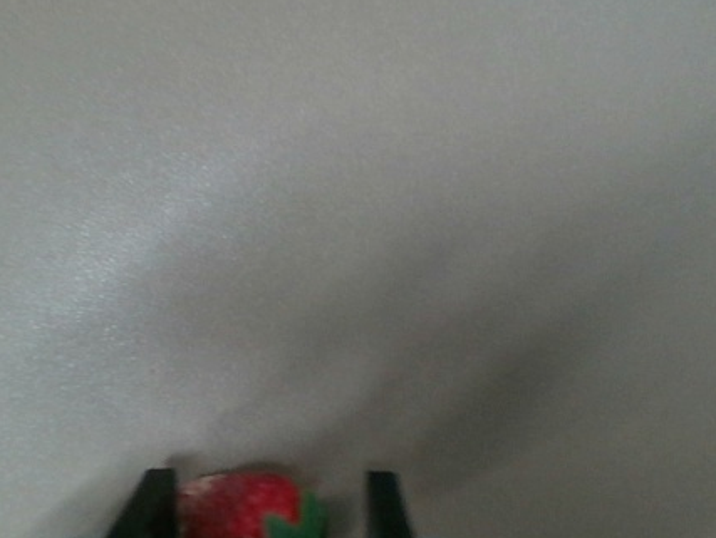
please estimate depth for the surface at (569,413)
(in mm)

Approximately 175 millimetres

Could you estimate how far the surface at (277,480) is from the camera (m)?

Approximately 0.151 metres

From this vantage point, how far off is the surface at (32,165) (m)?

Approximately 0.158 metres

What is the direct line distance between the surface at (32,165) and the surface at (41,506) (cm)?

Approximately 8.6 centimetres

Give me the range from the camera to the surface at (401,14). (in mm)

Approximately 172 millimetres

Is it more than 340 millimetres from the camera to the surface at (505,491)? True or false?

False

